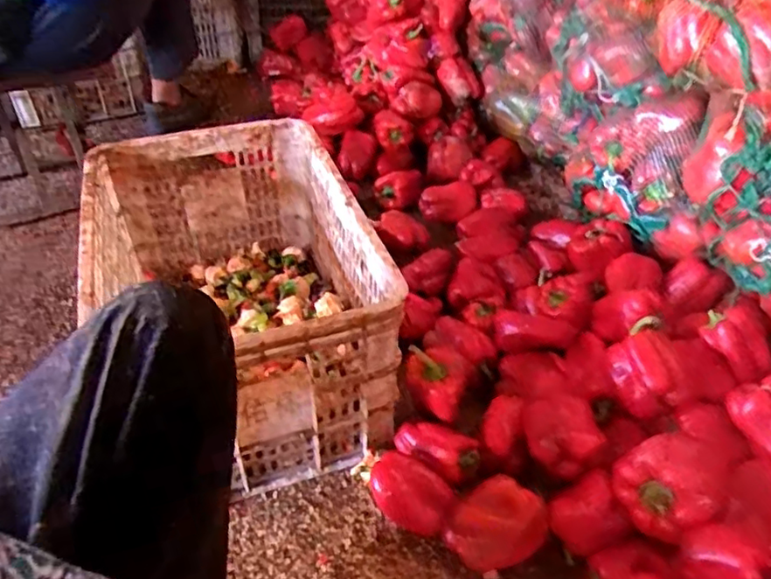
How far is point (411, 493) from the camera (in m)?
0.758
